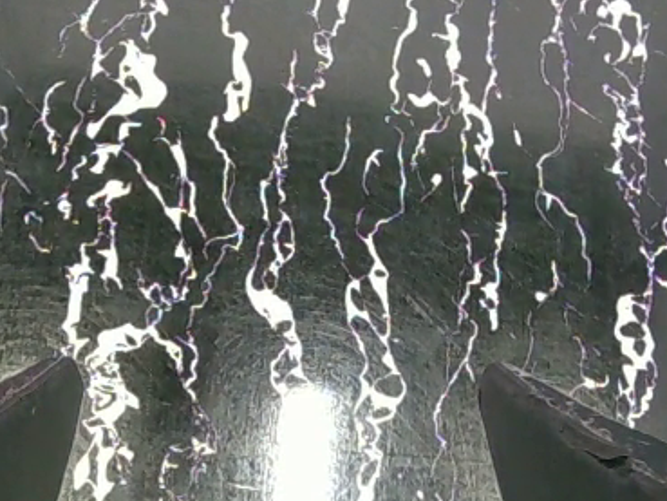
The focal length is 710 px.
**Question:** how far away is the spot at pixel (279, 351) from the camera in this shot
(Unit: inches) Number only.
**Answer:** 14.6

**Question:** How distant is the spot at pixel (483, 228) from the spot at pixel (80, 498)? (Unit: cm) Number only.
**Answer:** 26.2

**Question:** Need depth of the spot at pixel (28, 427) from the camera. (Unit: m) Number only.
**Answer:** 0.116

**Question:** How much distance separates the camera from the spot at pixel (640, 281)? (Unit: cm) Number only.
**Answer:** 43.3

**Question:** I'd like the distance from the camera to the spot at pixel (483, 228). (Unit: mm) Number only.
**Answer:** 414

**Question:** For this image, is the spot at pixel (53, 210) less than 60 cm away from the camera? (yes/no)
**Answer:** Yes.

